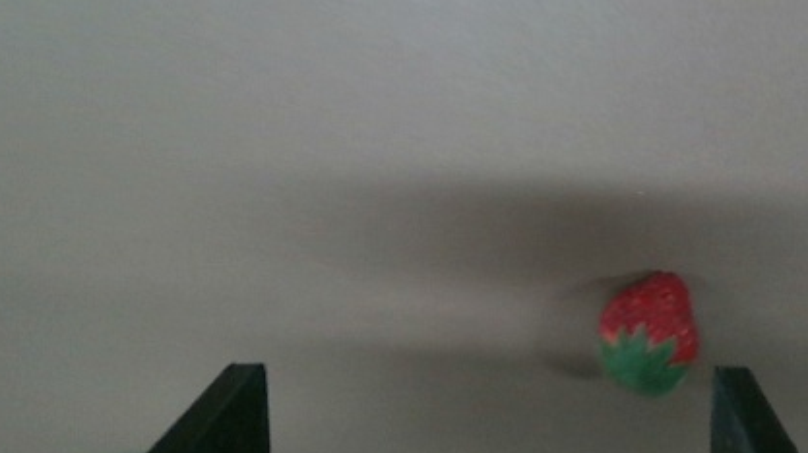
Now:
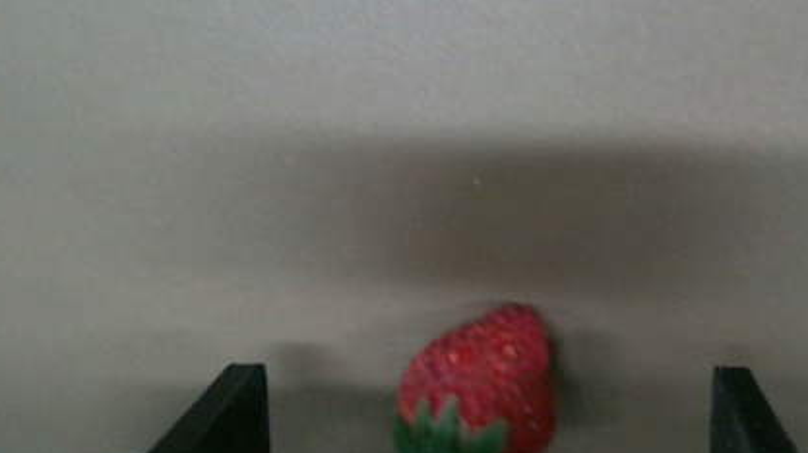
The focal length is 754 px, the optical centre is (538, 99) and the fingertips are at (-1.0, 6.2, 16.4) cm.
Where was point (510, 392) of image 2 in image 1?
[674, 321]
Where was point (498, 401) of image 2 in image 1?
[668, 327]
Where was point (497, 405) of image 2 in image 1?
[667, 329]
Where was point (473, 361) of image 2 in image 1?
[650, 303]
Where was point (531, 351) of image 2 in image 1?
[682, 298]
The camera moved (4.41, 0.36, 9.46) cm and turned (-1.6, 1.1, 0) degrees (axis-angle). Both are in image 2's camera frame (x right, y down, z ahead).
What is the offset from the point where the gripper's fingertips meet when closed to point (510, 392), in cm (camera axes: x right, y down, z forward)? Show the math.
In image 1: (674, 321)
Lens distortion: small
With the camera's turn undone = (674, 321) rotated by (1.6, -1.1, 0) degrees = (658, 298)
Disparity in x = 658 - 510 = 148 px
Pixels from centre = 658 - 538 = 120 px
Depth = (focal length * move right - pixels from centre * move ahead) / disparity = (754 * 4.41 - 120 * 9.46) / 148 = (3325.14 - 1135.2) / 148 = 2189.94 / 148 = 14.8 cm
Right of the camera = (x - centre x) * depth / focal length = (510 - 538) * 14.8 / 754 = -0.5 cm
Down from the camera = (y - centre y) * depth / focal length = (392 - 99) * 14.8 / 754 = 5.8 cm
From the fingertips = (right, down, depth) - fingertips = (-0.5, 5.8, 14.8) - (-1.0, 6.2, 16.4) = (0.5, -0.4, -1.6) cm
If I closed now, would that point be between the fingertips? yes
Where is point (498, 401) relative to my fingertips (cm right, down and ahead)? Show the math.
In image 1: (668, 327)
Lens distortion: small
With the camera's turn undone = (668, 327) rotated by (1.6, -1.1, 0) degrees = (652, 304)
Disparity in x = 652 - 498 = 154 px
Pixels from centre = 652 - 538 = 114 px
Depth = (focal length * move right - pixels from centre * move ahead) / disparity = (754 * 4.41 - 114 * 9.46) / 154 = (3325.14 - 1078.44) / 154 = 2246.7 / 154 = 14.6 cm
Right of the camera = (x - centre x) * depth / focal length = (498 - 538) * 14.6 / 754 = -0.8 cm
Down from the camera = (y - centre y) * depth / focal length = (401 - 99) * 14.6 / 754 = 5.8 cm
From the fingertips = (right, down, depth) - fingertips = (-0.8, 5.8, 14.6) - (-1.0, 6.2, 16.4) = (0.2, -0.4, -1.8) cm
If I closed now, would that point be between the fingertips? yes
